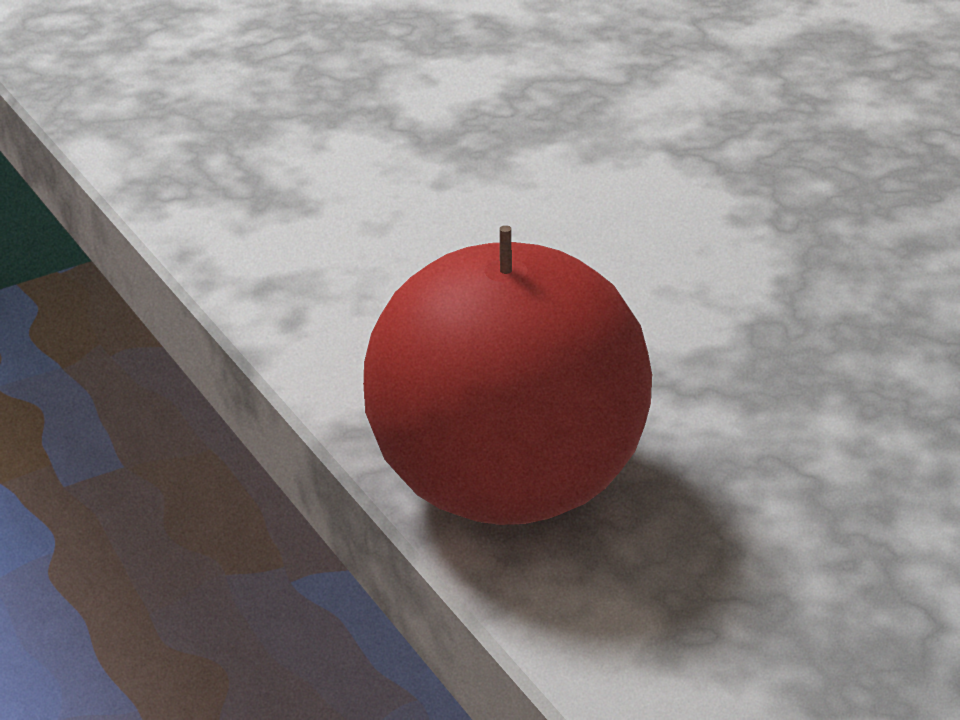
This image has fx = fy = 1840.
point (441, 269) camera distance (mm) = 385
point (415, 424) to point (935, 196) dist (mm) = 206
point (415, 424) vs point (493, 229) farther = point (493, 229)
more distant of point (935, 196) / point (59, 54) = point (59, 54)
